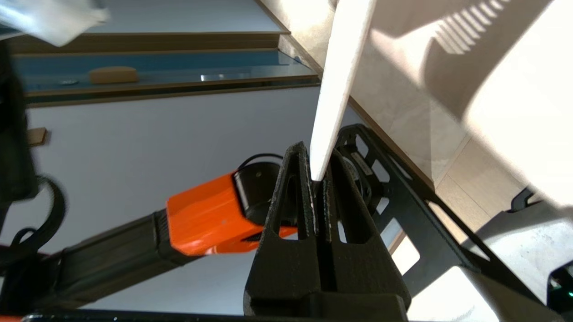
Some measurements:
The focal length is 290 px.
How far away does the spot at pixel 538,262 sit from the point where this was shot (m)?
0.517 metres
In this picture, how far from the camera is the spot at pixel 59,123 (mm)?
984 millimetres
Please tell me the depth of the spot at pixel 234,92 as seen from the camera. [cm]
128.4 centimetres
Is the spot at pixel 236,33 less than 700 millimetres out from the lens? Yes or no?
no
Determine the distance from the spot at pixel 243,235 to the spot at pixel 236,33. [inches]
65.4 inches
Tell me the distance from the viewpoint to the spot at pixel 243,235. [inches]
12.5 inches
